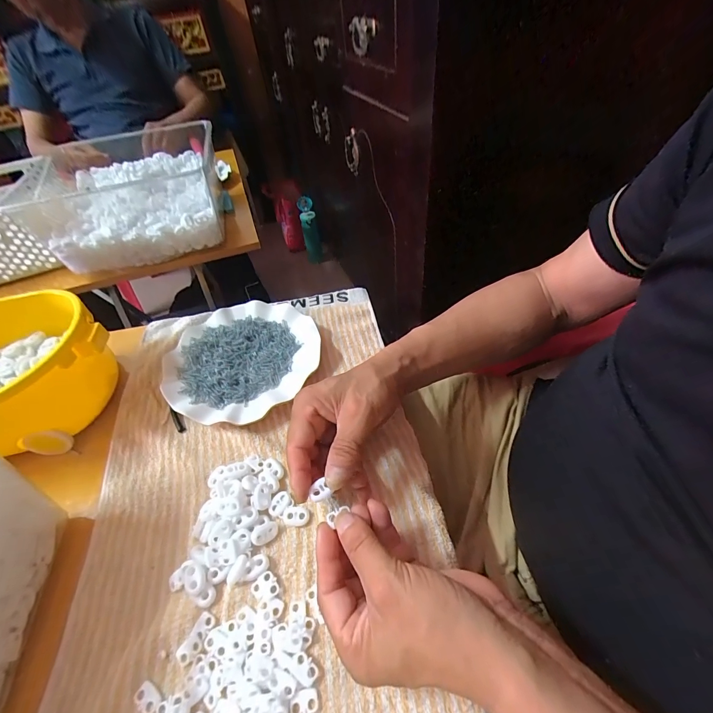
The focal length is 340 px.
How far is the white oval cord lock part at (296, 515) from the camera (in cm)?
29.8
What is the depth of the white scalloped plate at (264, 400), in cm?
42.3
